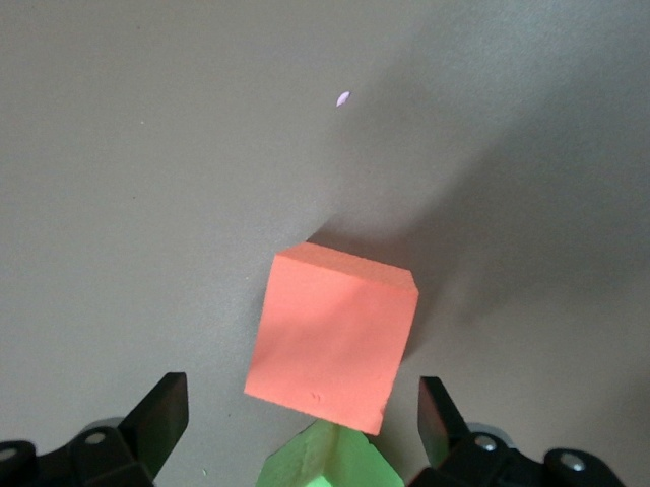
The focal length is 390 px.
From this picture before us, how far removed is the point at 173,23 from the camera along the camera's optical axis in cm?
21.1

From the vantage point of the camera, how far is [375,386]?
158 millimetres

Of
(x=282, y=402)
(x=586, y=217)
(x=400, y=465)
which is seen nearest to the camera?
(x=282, y=402)

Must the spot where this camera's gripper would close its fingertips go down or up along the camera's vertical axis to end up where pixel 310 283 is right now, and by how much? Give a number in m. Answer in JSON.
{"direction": "up", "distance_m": 0.048}

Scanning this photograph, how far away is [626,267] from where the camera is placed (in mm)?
192

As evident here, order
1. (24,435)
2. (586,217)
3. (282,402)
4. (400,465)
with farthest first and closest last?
1. (24,435)
2. (400,465)
3. (586,217)
4. (282,402)

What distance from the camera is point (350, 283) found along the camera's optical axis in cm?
15.5

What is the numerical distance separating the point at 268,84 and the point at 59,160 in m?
0.135

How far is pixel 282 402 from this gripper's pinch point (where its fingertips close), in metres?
0.009

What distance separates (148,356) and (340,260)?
141 mm

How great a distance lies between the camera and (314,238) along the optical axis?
21.4 centimetres

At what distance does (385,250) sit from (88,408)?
0.214 metres

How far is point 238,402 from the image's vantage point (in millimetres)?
233

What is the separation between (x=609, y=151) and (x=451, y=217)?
0.080 meters

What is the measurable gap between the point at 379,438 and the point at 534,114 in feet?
0.627

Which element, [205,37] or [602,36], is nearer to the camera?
[602,36]

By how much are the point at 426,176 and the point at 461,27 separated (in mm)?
73

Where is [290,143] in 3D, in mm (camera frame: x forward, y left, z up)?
(210, 20, 56)

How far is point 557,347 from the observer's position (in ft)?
0.662

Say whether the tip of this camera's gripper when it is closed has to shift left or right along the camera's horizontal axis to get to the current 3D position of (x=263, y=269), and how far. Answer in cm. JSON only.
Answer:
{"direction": "left", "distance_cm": 2.6}

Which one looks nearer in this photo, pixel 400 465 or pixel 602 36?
pixel 602 36

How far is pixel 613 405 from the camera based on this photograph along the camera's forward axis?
201 mm

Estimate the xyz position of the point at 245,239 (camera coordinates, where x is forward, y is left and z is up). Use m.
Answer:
(0.220, 0.046, 0.004)

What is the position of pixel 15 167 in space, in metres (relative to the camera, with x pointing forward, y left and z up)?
(0.236, 0.189, 0.048)

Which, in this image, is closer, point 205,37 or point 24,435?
point 205,37

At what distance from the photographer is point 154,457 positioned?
0.401 feet

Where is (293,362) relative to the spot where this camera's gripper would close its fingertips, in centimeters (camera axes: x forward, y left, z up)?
(-0.2, 0.4, 1.5)
